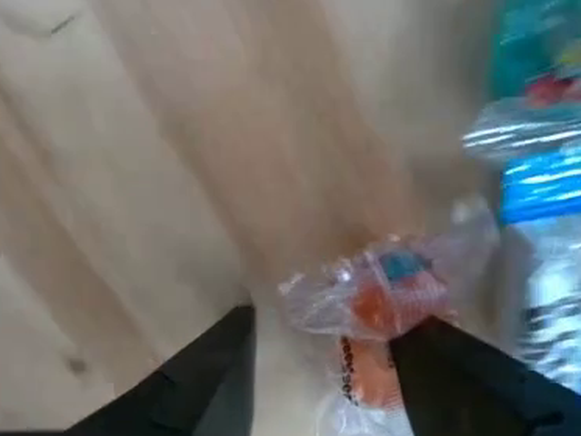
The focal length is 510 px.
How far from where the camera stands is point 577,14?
0.072 meters

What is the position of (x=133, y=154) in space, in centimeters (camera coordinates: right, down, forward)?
(-2.8, -1.1, 9.0)

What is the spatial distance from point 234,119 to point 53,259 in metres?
0.047

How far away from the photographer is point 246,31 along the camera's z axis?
0.266 ft

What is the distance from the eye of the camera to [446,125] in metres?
0.086

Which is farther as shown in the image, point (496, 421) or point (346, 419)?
point (346, 419)

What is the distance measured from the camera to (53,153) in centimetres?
9.1

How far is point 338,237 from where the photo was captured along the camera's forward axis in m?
0.096

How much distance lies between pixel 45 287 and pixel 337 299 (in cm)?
6.0

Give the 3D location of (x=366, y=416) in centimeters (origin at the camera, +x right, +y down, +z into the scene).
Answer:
(1.7, 4.3, 10.8)

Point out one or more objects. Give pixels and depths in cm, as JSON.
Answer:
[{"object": "blue-silver candy bar", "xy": [580, 193], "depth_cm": 7.5}]

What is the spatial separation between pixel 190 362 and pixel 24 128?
0.051m

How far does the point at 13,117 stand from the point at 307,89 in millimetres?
52

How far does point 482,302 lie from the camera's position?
9.2cm

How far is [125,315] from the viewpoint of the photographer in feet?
0.343

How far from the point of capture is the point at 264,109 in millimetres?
86

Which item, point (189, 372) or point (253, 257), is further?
point (253, 257)
